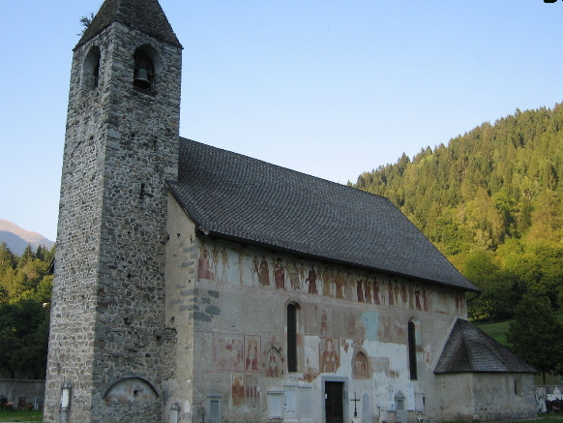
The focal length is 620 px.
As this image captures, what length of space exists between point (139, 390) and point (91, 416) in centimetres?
201

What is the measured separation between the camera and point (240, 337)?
2292cm

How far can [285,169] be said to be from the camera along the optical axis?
33.6 metres

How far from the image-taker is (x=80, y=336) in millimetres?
21457

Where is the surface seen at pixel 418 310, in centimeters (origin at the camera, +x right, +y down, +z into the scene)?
(694, 500, 3153)

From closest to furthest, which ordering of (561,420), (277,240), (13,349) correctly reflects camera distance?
(277,240) → (561,420) → (13,349)

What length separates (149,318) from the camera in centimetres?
2253

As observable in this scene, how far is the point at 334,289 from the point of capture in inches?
1063

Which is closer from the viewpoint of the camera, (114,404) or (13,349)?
(114,404)

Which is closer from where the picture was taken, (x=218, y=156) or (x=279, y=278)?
(x=279, y=278)

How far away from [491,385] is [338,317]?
9198 millimetres

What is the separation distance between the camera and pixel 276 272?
81.0ft

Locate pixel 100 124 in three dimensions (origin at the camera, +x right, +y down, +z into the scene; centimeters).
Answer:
(-689, -331, 2334)

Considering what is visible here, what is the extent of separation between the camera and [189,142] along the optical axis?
2879cm

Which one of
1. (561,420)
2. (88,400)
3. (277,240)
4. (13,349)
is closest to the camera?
(88,400)

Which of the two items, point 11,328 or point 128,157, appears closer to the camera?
point 128,157

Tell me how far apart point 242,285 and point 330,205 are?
11.0 metres

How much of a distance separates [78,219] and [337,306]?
11362 mm

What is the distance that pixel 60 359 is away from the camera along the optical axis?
2230 centimetres

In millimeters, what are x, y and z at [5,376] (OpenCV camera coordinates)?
(-26185, 15584, 58705)

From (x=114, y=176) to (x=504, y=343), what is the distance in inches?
2078

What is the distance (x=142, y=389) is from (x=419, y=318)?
15.4 metres

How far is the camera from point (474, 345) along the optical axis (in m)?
31.9
